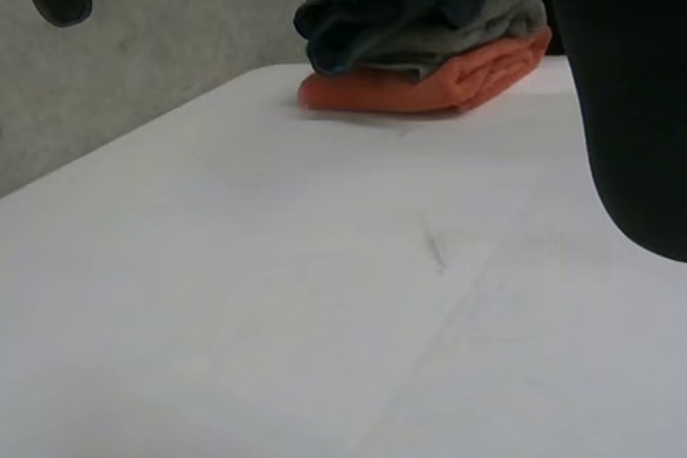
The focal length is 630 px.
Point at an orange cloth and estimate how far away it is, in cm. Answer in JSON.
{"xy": [476, 76], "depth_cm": 62.1}
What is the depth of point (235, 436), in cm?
29.9
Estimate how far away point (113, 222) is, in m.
0.552
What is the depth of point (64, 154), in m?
0.748
